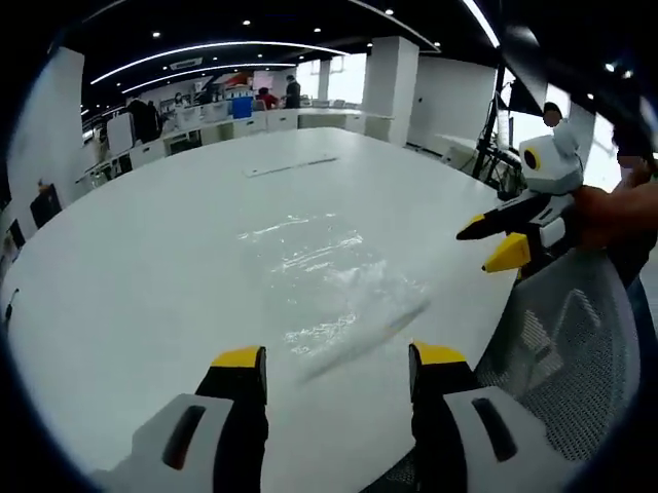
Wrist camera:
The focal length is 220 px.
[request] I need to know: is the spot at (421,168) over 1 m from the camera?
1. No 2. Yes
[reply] 1
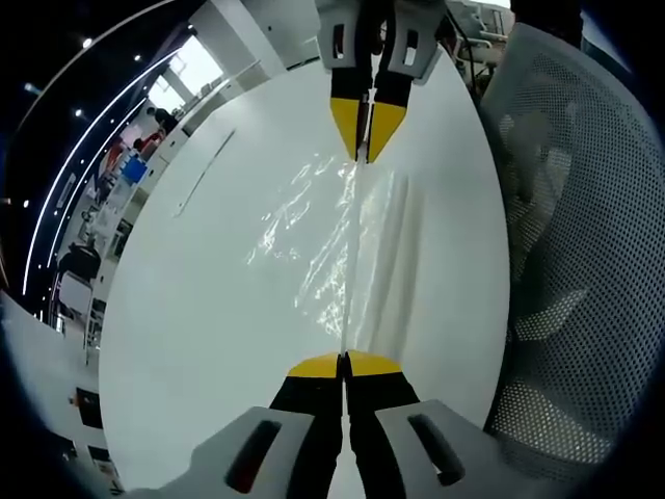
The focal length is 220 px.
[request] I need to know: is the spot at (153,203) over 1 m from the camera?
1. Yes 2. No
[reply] 2
